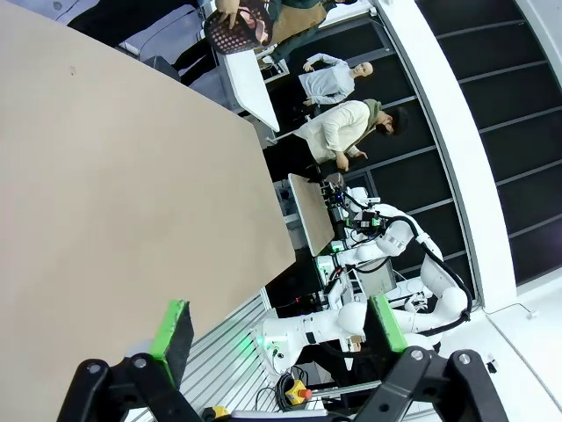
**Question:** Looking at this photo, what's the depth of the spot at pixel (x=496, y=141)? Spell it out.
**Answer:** four hundred six centimetres

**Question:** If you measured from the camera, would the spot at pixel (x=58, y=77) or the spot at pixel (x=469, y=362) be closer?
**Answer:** the spot at pixel (x=469, y=362)

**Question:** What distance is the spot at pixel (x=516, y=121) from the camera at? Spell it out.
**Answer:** three hundred ninety centimetres

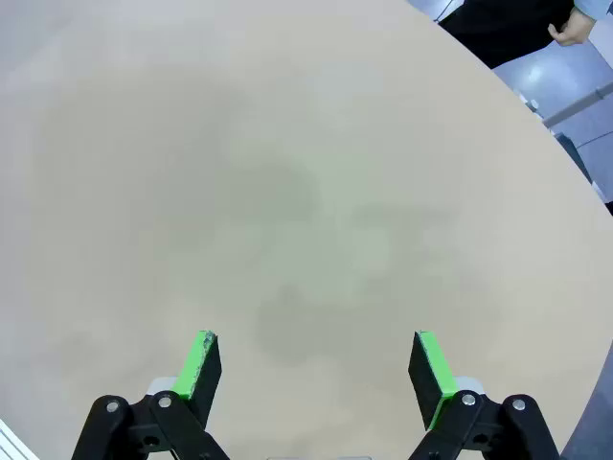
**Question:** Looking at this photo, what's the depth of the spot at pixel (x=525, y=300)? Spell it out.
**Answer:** twenty-eight centimetres

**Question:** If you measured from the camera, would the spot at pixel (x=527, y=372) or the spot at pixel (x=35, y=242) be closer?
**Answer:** the spot at pixel (x=35, y=242)

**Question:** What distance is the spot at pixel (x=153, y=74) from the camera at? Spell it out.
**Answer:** twenty-five centimetres

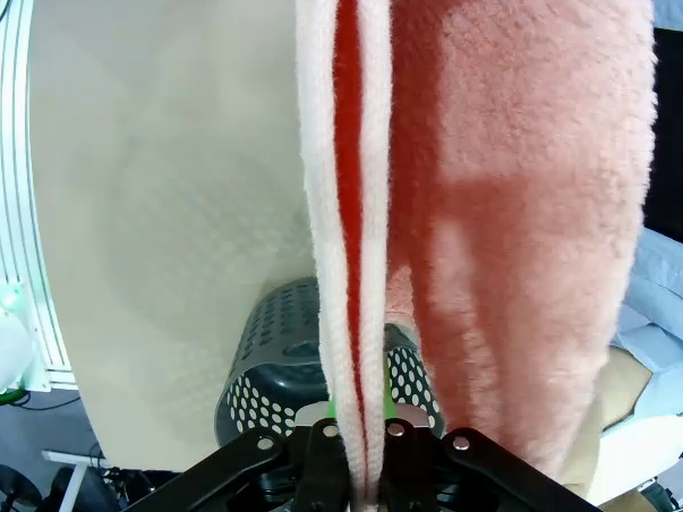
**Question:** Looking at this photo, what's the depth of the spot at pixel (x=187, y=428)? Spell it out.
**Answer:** fifty-eight centimetres

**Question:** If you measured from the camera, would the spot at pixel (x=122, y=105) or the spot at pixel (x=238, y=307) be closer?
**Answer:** the spot at pixel (x=122, y=105)

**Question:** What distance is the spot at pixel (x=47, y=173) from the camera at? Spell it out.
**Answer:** forty-three centimetres

